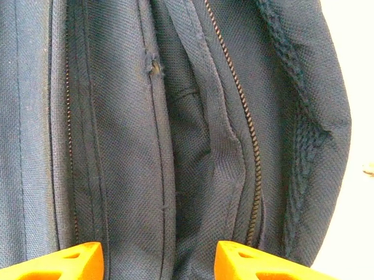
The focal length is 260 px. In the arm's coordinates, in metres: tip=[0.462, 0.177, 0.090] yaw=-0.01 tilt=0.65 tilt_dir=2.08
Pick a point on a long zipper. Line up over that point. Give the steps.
Long zipper: at (240, 114)
Going straight down, the gripper lands at: (170, 254)
Error right in the picture: about 0.028 m
Error up in the picture: about 0.051 m
Picture right, in the arm's axes = (cos(yaw), sin(yaw)) = (cos(-0.01), sin(-0.01)) = (1.000, -0.010)
Picture up, in the arm's axes = (-sin(yaw), cos(yaw)) = (0.010, 1.000)
Move = error right * picture right + error up * picture up = 0.028 * (1.000, -0.010) + 0.051 * (0.010, 1.000) = (0.029, 0.051) m
Goal = tip + move = (0.462, 0.177) + (0.029, 0.051) = (0.491, 0.228) m
Distance to move = sqrt(0.029^2 + 0.051^2) = 0.059 m
Lined up already (within 0.02 m)? 0.059 >= 0.02, so no
